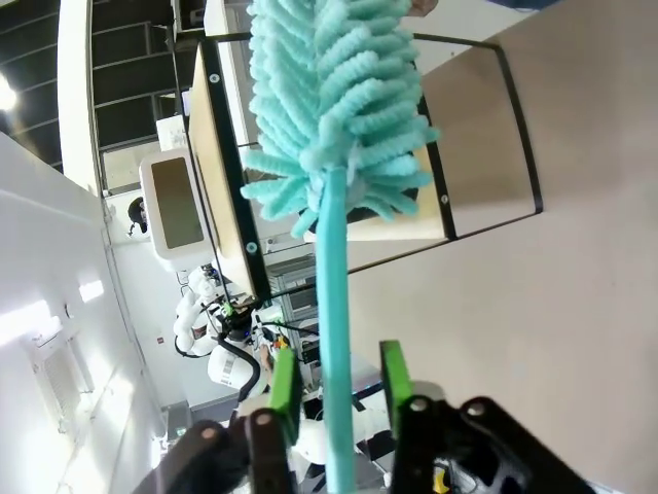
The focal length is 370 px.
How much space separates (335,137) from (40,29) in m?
5.719

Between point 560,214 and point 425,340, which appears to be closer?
point 560,214

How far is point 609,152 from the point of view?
0.297m

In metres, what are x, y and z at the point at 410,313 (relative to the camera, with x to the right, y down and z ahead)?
(0.209, 0.130, 0.858)

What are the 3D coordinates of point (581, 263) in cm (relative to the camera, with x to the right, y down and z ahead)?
(31.2, 0.7, 37.5)

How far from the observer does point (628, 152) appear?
0.272 metres

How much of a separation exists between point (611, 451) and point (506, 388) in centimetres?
23.8

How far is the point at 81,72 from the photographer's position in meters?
3.919

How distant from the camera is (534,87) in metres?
0.366

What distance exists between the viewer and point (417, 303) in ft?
2.687

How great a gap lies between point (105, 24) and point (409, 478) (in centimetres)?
600.7

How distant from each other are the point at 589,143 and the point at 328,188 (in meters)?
0.355

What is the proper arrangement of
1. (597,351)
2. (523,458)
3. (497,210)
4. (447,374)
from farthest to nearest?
(447,374), (497,210), (597,351), (523,458)

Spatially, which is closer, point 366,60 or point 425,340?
point 366,60

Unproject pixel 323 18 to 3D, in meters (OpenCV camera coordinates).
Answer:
(0.001, -0.100, 0.134)

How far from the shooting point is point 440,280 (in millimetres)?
707

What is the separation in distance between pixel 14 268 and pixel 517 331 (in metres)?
3.107

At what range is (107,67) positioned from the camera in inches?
168.18

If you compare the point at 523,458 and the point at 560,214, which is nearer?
the point at 523,458

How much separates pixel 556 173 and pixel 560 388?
0.992 feet

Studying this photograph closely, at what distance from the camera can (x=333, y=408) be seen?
0.123m

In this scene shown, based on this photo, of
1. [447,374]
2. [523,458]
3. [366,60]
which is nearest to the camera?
[523,458]

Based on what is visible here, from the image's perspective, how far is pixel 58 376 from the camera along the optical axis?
2373mm
